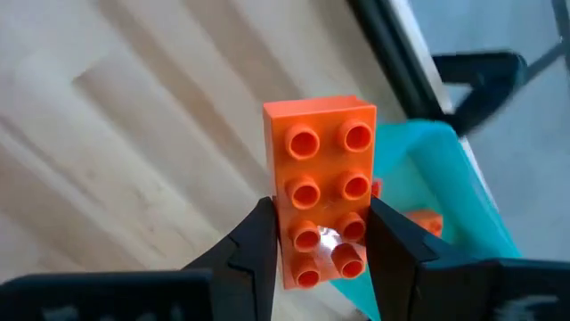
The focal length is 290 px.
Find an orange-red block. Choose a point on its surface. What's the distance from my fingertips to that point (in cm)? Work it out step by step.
Where the fingertips would meet: at (319, 210), depth ≈ 10.9 cm
Orange-red block: at (319, 128), depth ≈ 8.0 cm
Forward = object depth - fingertip depth = 8.0 - 10.9 = -2.9 cm
Right of the fingertips ≈ -0.3 cm
Down from the fingertips ≈ -2.7 cm
Distance = √(forward² + right² + down²) = √((-2.9)² + (-0.3)² + (-2.7)²) = 4.0 cm
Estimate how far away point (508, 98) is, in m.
0.212
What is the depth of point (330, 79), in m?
0.227
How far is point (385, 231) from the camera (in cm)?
7.9
